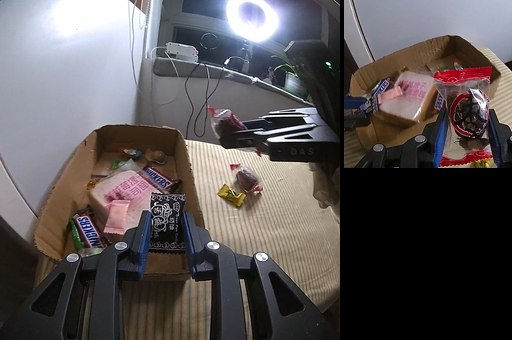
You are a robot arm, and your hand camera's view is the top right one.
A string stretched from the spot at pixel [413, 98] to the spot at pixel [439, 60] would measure 13.9 cm.
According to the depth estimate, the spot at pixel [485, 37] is 36.7 cm from the camera.
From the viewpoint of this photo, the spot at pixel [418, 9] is 26.3 cm away.
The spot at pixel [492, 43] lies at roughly 39.4 cm from the camera.
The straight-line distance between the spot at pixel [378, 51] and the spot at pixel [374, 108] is 18.1 cm.
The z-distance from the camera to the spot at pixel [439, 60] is 33.7 cm.
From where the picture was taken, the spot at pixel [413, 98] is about 23.6 cm away.
